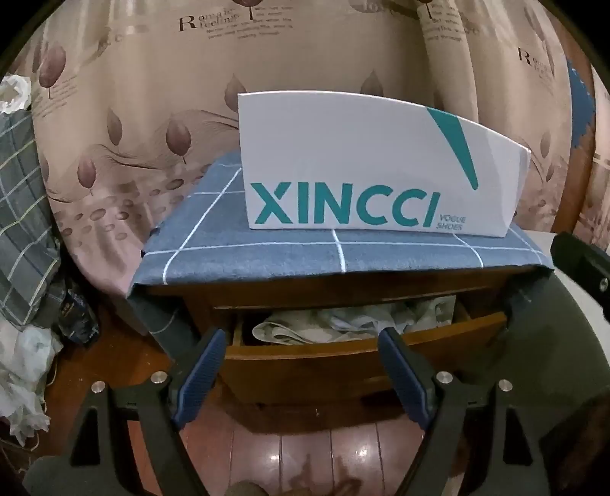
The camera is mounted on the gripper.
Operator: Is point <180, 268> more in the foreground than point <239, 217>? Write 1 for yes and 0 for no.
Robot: 1
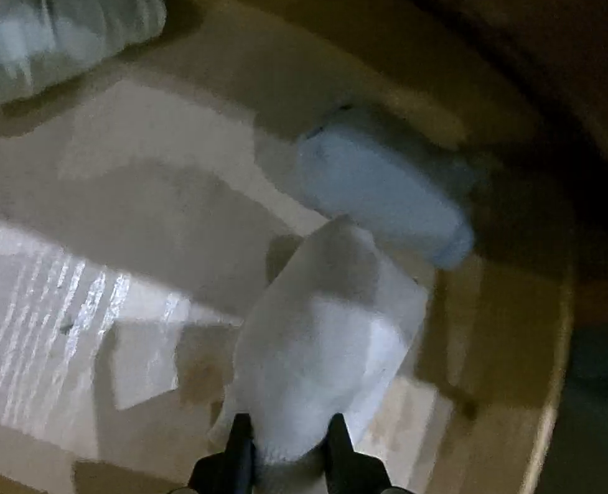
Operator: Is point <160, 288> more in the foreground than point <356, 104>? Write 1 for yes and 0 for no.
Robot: 1
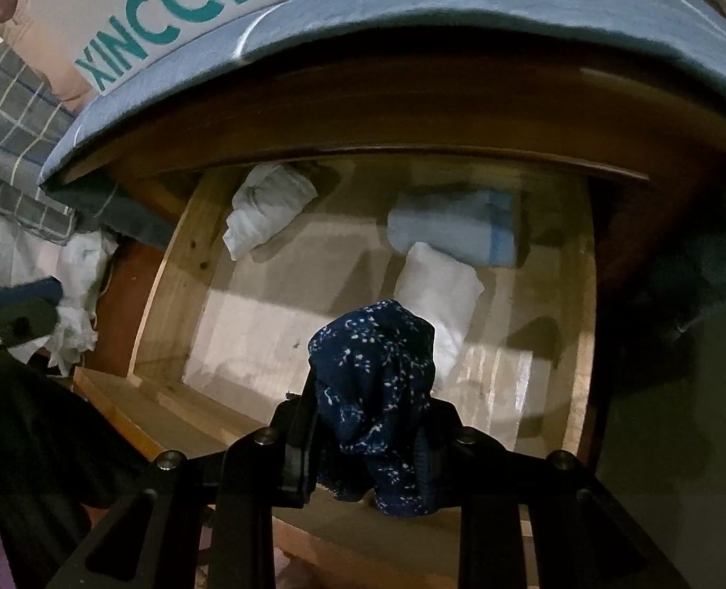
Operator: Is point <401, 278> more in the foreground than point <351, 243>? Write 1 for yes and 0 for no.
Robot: 1
